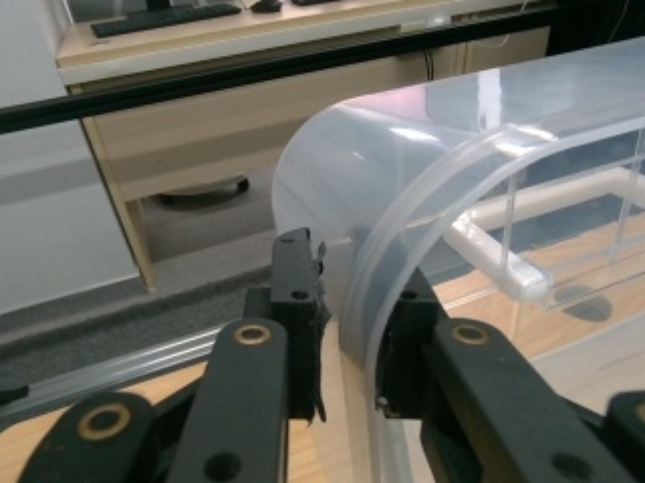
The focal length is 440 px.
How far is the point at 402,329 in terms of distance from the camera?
83 mm

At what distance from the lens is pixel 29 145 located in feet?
3.343

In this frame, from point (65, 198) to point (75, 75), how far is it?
1.073 ft

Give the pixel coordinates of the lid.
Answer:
[424, 202]

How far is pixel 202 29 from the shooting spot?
3.706 ft

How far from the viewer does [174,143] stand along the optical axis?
3.925ft

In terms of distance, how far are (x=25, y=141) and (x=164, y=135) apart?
0.339 m

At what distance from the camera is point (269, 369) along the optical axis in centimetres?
6.3

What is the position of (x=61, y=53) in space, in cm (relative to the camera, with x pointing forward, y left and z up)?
(100.7, 63.6, 46.0)

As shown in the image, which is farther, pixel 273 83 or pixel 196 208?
pixel 196 208

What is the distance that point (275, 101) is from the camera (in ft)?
4.122

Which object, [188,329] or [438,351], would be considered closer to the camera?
[438,351]

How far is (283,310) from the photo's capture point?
81 millimetres

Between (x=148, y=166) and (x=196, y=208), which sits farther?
(x=196, y=208)

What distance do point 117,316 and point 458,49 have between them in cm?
133.7

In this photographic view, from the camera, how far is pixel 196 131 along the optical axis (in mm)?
1206

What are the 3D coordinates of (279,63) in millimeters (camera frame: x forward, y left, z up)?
(887, 90, 366)

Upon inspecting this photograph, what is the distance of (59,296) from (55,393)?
0.318m
